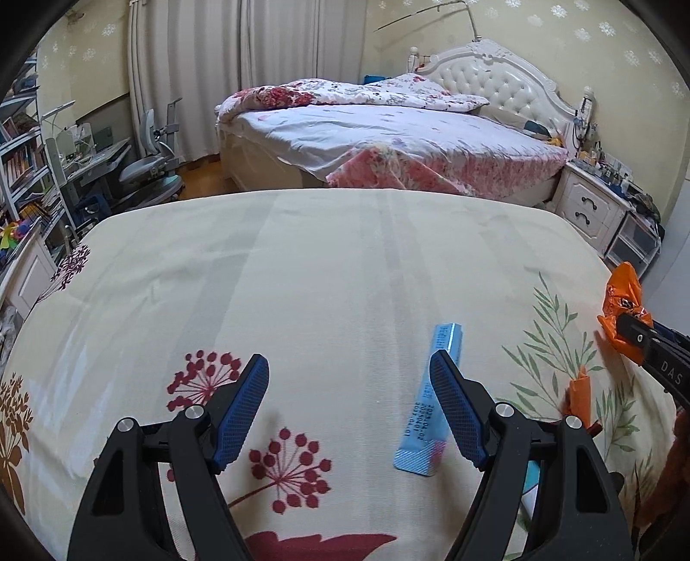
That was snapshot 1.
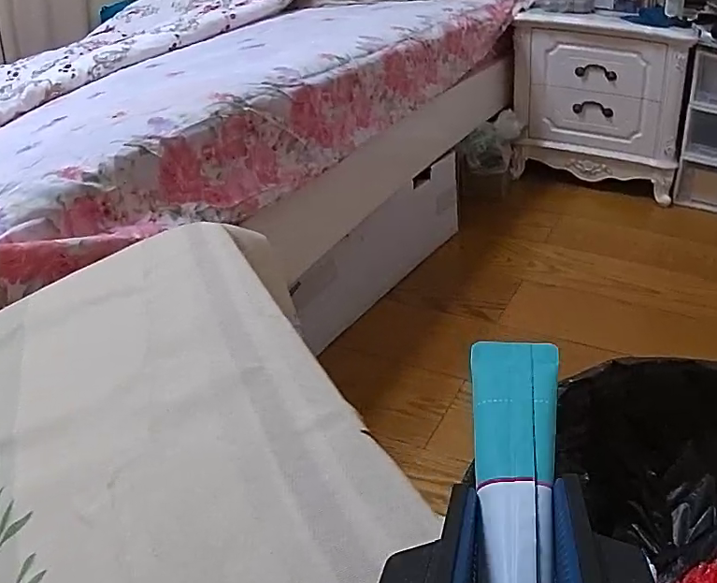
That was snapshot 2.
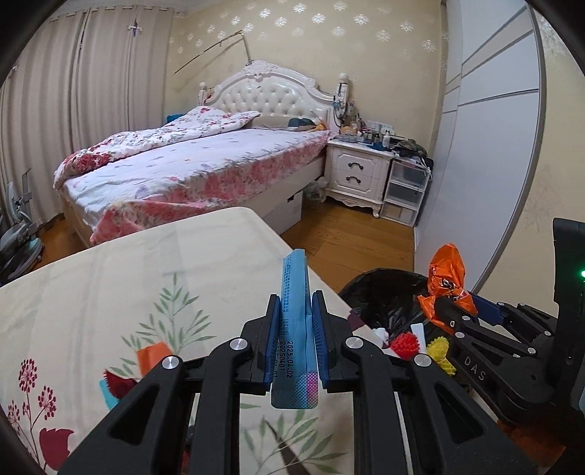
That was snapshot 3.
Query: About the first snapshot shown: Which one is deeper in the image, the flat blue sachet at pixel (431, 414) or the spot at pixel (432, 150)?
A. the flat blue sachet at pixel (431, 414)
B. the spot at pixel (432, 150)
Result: B
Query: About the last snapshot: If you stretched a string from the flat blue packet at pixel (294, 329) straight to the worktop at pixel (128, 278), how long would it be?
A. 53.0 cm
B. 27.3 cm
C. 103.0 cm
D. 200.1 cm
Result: B
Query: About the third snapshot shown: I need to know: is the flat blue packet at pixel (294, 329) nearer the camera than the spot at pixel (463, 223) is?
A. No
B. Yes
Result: B
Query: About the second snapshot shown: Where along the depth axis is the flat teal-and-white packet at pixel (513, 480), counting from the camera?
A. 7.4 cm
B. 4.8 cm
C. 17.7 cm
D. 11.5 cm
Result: D
